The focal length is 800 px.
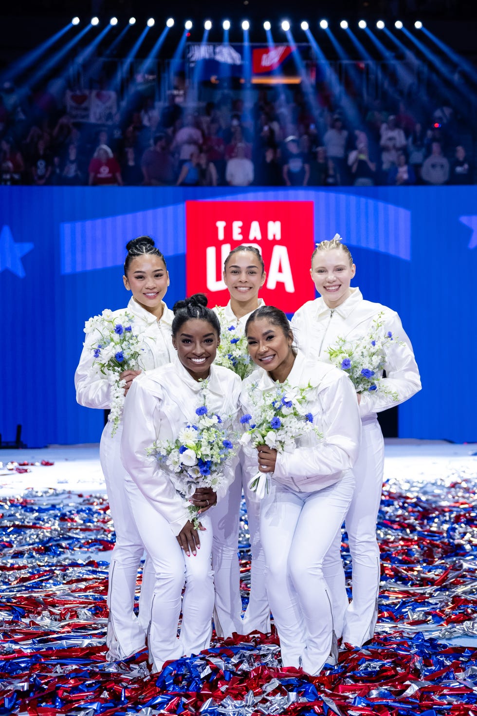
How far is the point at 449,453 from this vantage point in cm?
967

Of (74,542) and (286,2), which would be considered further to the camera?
(286,2)

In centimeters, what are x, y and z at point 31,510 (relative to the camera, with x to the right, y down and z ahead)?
(-171, 125, 661)

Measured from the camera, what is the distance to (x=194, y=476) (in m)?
3.30

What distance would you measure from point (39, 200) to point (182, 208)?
182 cm

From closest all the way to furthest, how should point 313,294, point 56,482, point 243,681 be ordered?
point 243,681
point 56,482
point 313,294

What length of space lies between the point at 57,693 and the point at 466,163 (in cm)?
1016

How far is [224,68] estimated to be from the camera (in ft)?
38.8

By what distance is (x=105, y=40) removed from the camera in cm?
1185

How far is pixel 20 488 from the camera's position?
7.59 m

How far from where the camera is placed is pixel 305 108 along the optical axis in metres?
11.7

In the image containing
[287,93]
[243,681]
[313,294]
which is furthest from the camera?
[287,93]

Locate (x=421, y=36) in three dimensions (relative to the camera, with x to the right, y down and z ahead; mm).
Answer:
(2829, -4969, 12414)

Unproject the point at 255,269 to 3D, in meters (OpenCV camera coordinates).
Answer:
(0.09, -0.45, 4.05)

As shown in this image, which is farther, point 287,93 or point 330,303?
point 287,93

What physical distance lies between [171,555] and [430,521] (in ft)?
11.1

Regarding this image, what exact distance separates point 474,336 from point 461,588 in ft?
21.6

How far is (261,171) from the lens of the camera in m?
11.1

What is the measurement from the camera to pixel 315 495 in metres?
3.40

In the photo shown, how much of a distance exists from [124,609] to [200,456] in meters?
0.87

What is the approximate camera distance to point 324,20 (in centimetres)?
1199

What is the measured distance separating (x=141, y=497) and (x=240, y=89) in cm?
943

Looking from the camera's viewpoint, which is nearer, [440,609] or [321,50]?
[440,609]
